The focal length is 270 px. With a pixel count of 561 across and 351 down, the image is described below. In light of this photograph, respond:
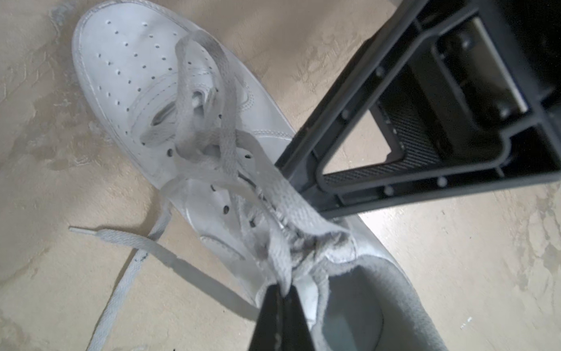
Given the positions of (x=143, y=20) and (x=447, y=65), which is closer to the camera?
(x=447, y=65)

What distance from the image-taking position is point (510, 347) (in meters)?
0.29

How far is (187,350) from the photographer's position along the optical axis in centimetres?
21.3

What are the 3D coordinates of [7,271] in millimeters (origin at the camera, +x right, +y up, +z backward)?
(-177, -57, -183)

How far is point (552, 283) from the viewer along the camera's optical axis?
0.30 m

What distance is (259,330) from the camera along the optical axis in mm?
77

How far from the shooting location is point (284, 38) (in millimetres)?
219

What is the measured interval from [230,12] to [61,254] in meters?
0.20

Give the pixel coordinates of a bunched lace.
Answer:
(288, 242)

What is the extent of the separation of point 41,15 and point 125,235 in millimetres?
155

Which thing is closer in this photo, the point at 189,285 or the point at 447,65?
the point at 447,65

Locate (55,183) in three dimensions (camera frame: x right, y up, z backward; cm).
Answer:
(-15.3, -0.4, -18.6)

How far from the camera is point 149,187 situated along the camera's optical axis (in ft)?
0.66

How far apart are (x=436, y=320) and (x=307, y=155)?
26.2 cm

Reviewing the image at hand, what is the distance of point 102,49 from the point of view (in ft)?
0.46

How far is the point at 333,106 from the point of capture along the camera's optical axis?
81mm

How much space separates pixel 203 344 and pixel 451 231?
0.24 metres

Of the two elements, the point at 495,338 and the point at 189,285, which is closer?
the point at 189,285
